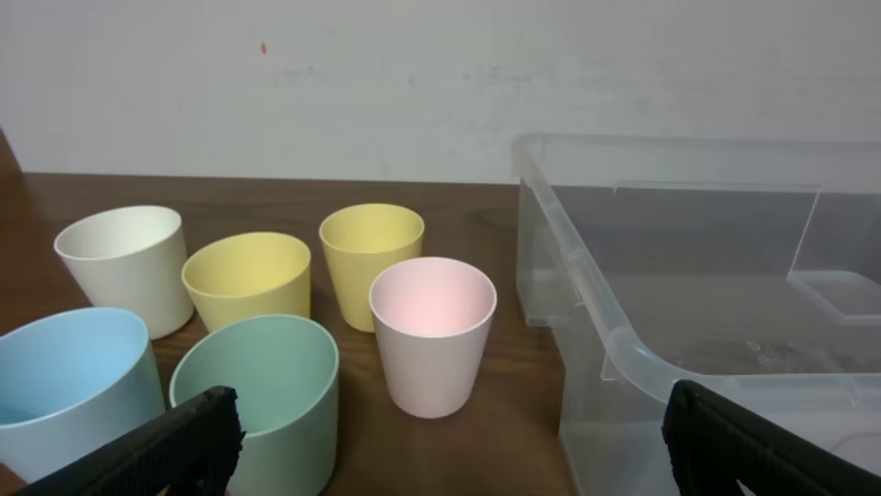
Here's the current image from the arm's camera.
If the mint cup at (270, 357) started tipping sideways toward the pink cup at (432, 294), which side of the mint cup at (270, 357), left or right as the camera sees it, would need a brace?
Right.
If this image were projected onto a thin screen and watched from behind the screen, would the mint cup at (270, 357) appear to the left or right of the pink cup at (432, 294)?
Right.
